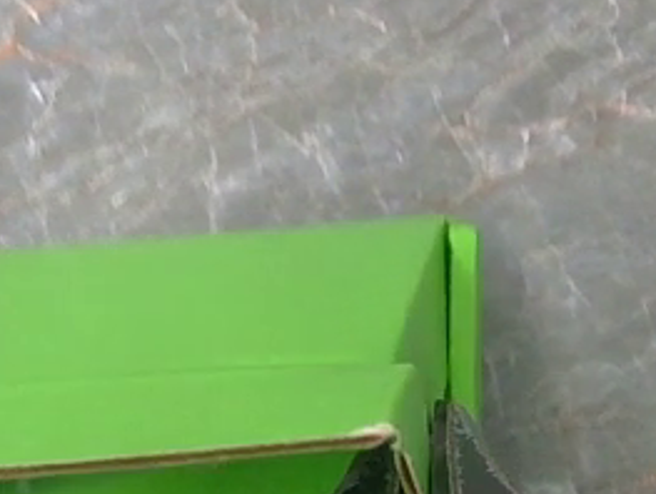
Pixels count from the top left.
**So how far away from us is pixel (367, 417) in this picture? In millimetres, please. Format: JSON**
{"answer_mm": 111}

**Judge whether pixel (68, 168) lies more than 600 millimetres away from the camera. Format: JSON**
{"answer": false}

**Please determine how far apart pixel (367, 417) and pixel (532, 328) are. In millimetres, please. Format: JSON**
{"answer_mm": 100}

**Pixel (405, 435) and pixel (362, 340): which one is nearer to the camera? Format: JSON**
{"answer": "pixel (405, 435)"}

**delta depth pixel (532, 328) vs pixel (1, 375)? In millimetres, please. Format: JSON**
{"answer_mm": 63}

**Does pixel (163, 372) lie beyond 76 millimetres of the camera? Format: JSON**
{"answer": true}

